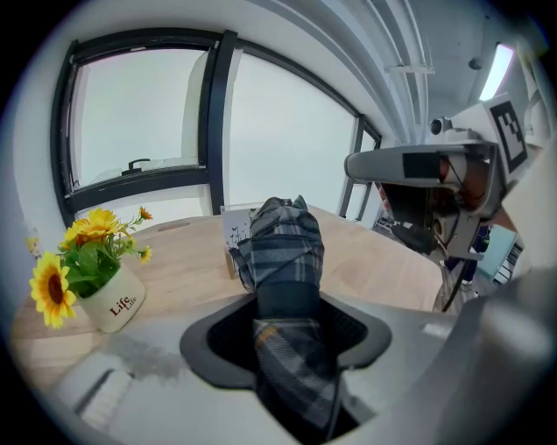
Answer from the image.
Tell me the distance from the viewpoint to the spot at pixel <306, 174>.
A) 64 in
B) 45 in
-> B)
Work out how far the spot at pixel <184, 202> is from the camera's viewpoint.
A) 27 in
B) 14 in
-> A)
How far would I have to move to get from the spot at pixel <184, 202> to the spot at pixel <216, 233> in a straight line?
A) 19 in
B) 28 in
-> A)
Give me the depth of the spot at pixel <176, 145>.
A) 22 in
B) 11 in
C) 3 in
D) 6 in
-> A)
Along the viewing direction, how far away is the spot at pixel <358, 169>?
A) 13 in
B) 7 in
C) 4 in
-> C)
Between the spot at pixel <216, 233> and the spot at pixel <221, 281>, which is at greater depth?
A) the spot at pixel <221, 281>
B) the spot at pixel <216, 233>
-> B)
